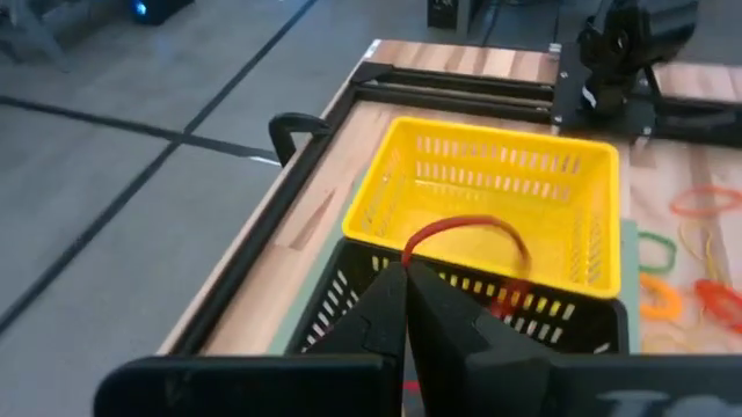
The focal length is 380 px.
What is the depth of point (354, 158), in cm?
54.5
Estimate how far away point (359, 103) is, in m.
0.623
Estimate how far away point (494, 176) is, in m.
0.284
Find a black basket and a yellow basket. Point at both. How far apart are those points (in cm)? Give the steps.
Black basket: pixel (575, 322), depth ~ 20.1 cm
Yellow basket: pixel (452, 169), depth ~ 29.4 cm
Offset in the image plane ~ 10.4 cm
Depth offset = 29.4 - 20.1 = 9.3 cm
Distance = sqrt(offset in the image plane**2 + depth offset**2) = sqrt(10.4**2 + 9.3**2) = 14.0 cm
